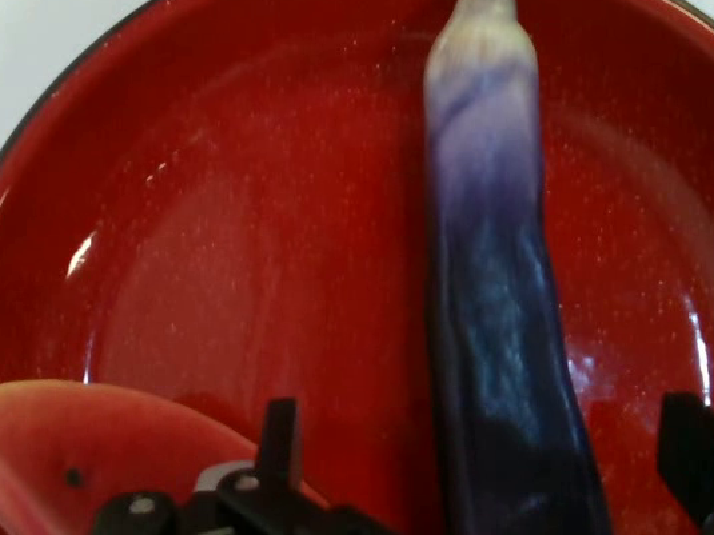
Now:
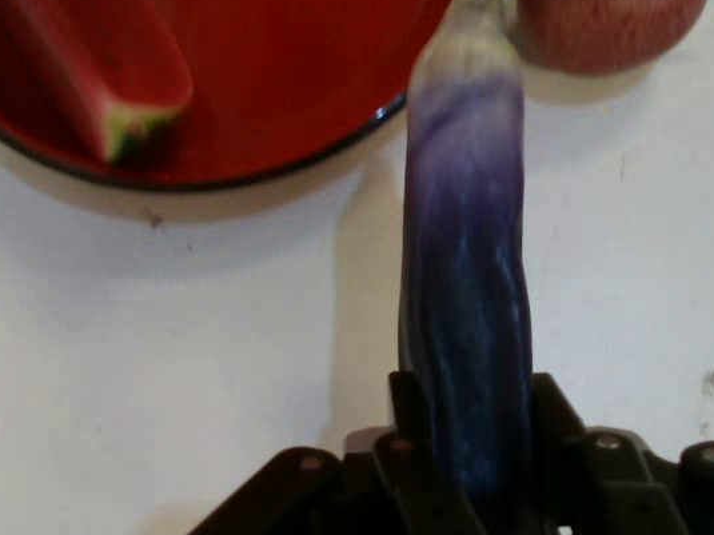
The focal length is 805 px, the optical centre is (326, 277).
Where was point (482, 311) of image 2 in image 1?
moved
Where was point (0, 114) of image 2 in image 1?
out of view
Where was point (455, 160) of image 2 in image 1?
moved
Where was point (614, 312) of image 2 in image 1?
out of view
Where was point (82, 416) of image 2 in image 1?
out of view
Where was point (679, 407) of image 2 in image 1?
out of view
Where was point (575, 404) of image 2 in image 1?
out of view
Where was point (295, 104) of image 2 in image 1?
out of view
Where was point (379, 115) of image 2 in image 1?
out of view
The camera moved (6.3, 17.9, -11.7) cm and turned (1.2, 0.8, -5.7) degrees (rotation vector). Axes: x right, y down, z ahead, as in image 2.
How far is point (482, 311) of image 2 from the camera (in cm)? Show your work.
Match in image 1: it moved, so can't triangulate
Depth ~ 16.6 cm
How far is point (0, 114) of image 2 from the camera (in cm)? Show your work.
Match in image 1: out of view, so can't triangulate
Depth ~ 31.4 cm
